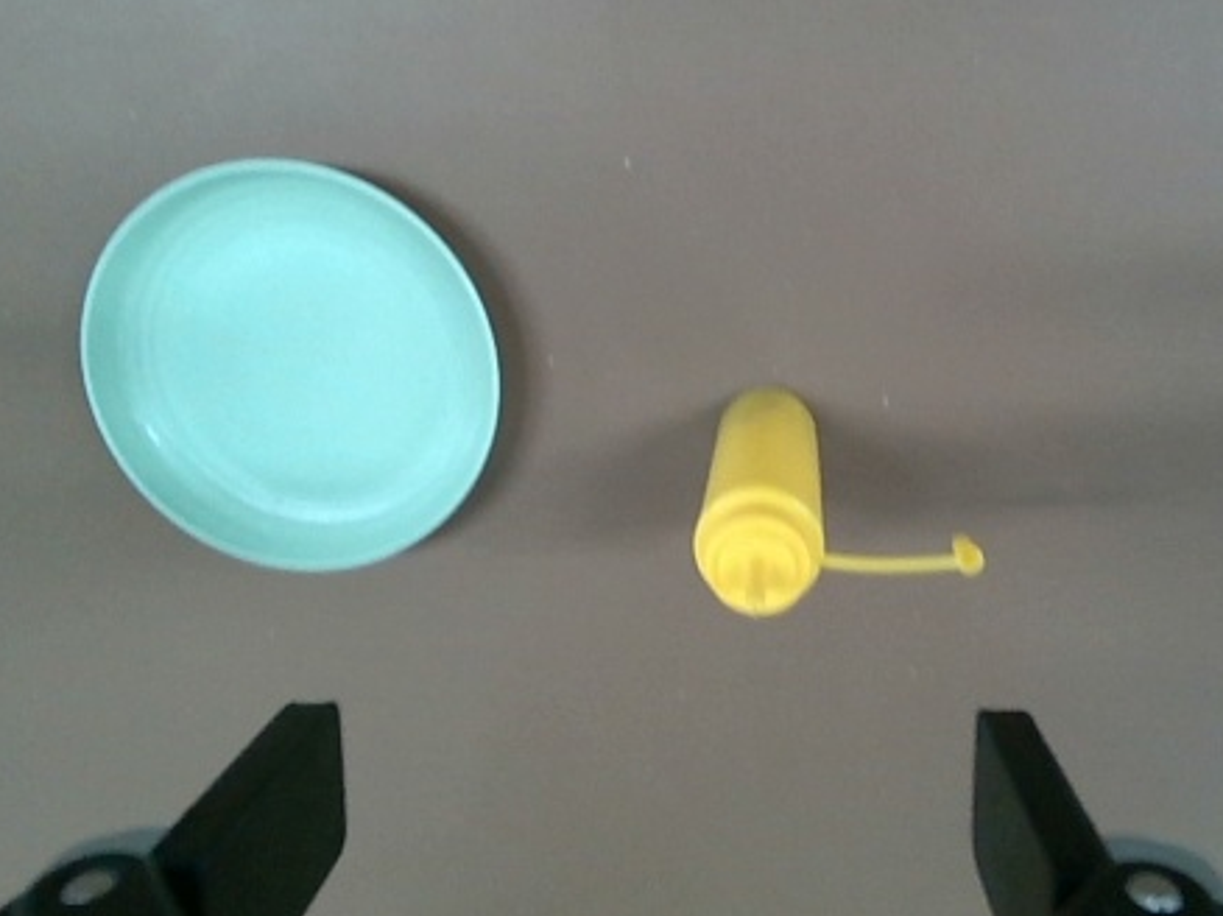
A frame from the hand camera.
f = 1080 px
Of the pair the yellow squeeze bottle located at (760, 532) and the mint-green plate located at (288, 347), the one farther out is the mint-green plate.
